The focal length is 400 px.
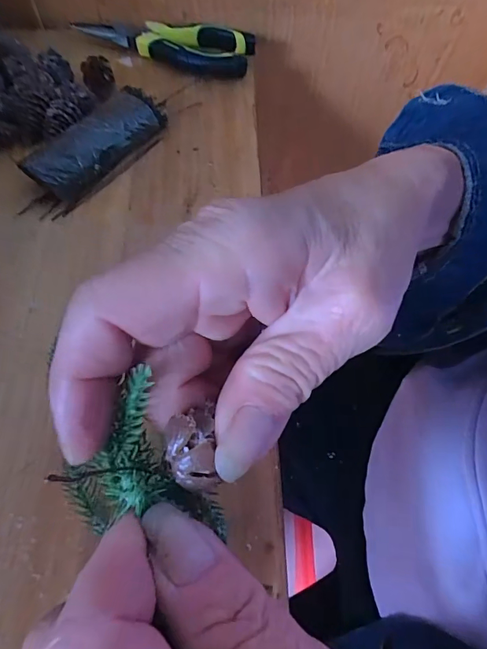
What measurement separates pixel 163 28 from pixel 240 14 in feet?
0.24

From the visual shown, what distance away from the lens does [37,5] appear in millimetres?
365

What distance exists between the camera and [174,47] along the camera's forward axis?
13.57 inches

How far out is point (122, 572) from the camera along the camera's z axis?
0.286ft

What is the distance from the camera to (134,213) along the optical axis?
0.903 ft

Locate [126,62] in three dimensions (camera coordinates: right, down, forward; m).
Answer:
(-0.104, -0.233, 0.360)

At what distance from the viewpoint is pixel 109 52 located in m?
0.36

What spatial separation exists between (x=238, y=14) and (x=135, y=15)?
9.5 cm

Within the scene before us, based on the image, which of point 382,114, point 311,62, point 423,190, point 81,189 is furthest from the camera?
point 382,114

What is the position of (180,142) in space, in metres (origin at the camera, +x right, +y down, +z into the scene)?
(-0.047, -0.137, 0.304)

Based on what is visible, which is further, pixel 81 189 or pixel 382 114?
pixel 382 114

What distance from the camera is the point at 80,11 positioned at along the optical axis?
0.37 meters

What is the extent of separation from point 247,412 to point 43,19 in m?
0.44

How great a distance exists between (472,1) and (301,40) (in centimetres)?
15.1

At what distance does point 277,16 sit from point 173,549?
1.425 ft

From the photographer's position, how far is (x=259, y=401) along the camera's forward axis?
0.370 ft

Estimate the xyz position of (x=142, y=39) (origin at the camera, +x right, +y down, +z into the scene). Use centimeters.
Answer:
(-8.7, -24.5, 34.8)

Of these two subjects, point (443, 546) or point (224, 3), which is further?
point (224, 3)

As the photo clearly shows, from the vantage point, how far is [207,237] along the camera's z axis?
0.10m

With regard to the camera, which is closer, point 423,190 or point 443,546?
point 423,190

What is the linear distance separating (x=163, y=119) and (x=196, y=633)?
1.035 ft

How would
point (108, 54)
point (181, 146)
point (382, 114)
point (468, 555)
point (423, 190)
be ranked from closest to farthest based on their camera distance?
point (423, 190)
point (468, 555)
point (181, 146)
point (108, 54)
point (382, 114)

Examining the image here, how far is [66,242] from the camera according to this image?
25.8cm
